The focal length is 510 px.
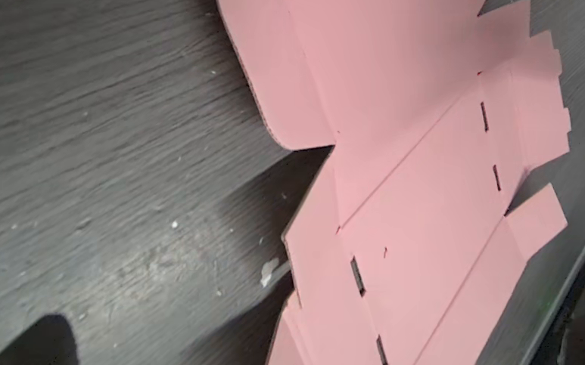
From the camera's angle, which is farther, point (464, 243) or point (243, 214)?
point (464, 243)

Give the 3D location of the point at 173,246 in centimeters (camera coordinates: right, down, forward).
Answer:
(-4.0, 1.8, 18.3)

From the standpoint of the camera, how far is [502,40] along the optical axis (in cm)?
33.3

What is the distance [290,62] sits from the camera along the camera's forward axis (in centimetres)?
19.6

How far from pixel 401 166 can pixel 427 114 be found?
0.111 ft

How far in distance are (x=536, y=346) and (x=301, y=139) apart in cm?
32.4

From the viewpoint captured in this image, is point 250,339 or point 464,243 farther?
point 464,243

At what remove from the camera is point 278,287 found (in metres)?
0.221

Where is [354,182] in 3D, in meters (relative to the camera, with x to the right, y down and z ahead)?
(0.030, -0.002, 0.242)

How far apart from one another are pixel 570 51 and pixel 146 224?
1.356ft

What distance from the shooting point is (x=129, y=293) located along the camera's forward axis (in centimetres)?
17.4

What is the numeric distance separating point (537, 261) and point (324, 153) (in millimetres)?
272

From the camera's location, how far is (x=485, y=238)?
348mm

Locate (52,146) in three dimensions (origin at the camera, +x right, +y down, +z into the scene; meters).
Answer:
(-0.068, -0.011, 0.148)

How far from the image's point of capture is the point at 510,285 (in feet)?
1.218

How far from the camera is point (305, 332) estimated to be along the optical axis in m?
0.227

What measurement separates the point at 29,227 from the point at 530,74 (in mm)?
344

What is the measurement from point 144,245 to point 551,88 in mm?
345

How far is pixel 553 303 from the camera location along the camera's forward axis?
448 millimetres

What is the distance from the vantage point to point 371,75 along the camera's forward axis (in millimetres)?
238
